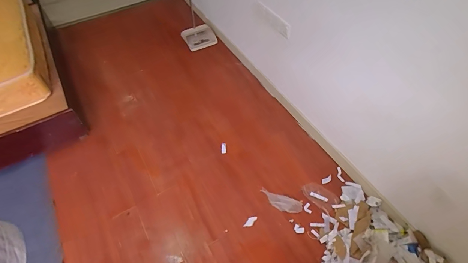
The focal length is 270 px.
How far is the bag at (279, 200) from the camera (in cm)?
149.0
